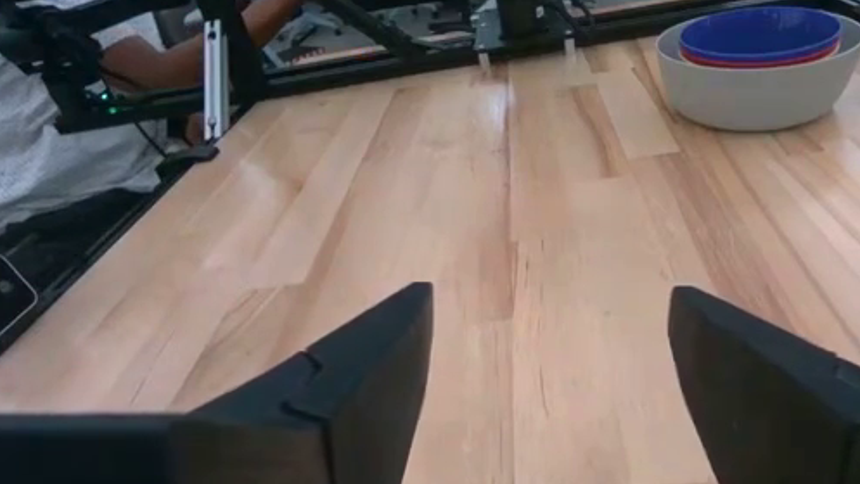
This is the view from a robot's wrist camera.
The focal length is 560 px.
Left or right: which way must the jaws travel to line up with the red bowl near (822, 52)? Right
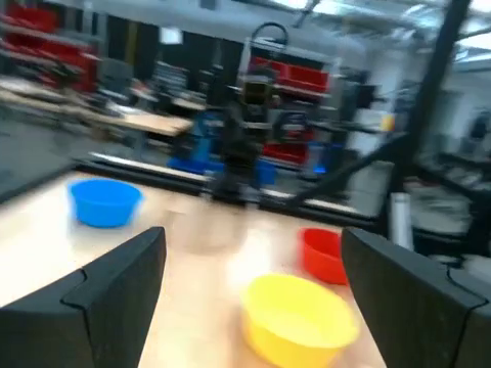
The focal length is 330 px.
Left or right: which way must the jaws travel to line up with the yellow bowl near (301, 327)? Right
